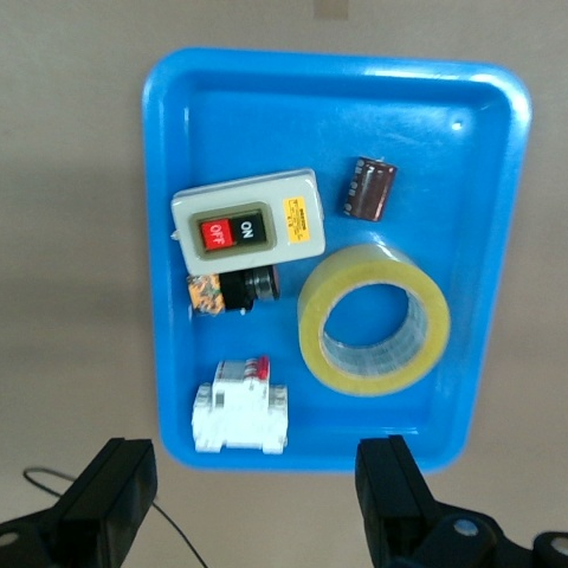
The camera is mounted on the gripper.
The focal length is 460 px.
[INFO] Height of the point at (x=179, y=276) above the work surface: 2.1 centimeters
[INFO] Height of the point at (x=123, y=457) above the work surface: 24.2 centimeters
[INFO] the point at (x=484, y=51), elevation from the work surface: 0.0 centimeters
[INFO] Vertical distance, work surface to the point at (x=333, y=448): 1.8 centimeters
